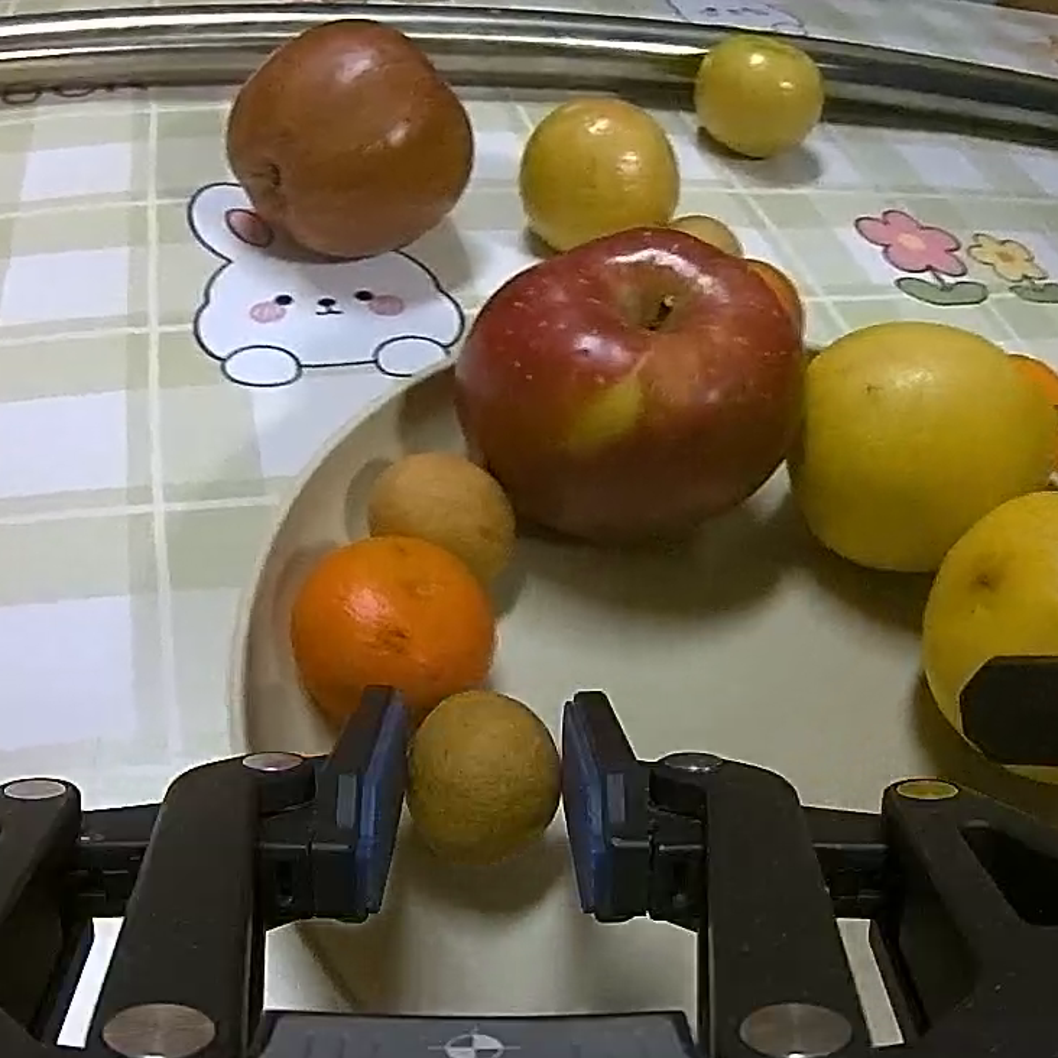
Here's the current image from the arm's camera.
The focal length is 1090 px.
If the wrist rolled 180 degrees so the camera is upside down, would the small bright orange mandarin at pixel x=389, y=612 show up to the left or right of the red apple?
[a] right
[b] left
[a]
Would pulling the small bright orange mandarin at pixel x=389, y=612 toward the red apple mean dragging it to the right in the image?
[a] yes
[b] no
[a]
